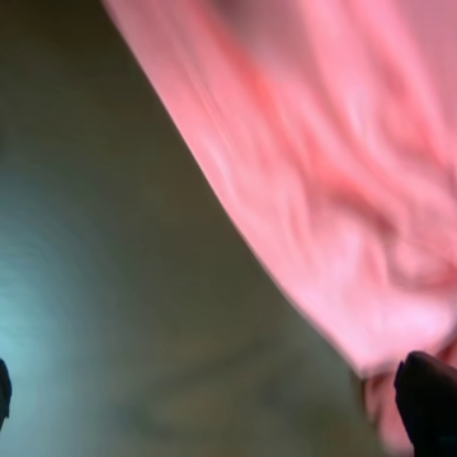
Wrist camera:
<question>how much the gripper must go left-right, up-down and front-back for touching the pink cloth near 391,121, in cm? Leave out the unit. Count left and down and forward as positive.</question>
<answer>[-10.7, -2.5, 16.6]</answer>
